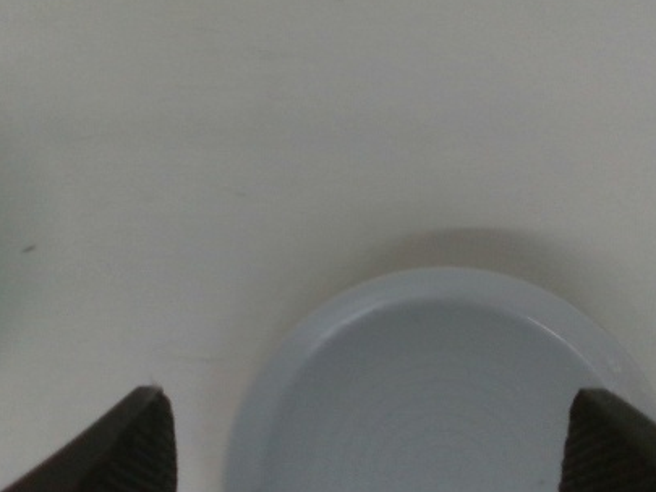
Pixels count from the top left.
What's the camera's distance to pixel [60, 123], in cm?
35.9 centimetres

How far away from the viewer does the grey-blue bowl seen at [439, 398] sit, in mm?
314 millimetres

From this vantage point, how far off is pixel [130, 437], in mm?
97 millimetres

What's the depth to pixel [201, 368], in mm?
329 millimetres

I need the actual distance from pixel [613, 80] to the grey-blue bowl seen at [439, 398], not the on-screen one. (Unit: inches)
6.6 inches

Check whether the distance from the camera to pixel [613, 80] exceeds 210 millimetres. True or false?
true

